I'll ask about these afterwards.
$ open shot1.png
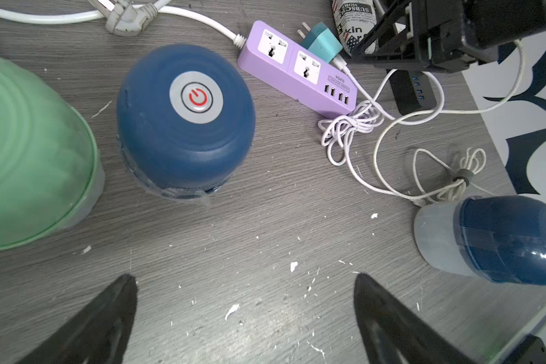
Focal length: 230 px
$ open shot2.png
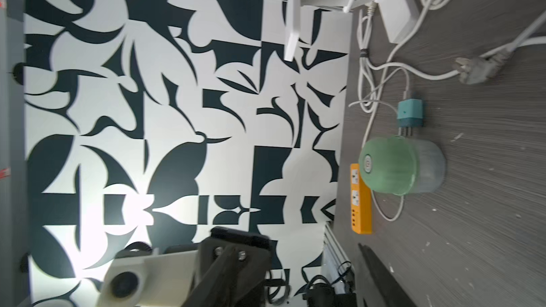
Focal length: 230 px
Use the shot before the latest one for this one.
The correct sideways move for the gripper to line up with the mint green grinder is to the left.
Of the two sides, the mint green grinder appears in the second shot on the right.
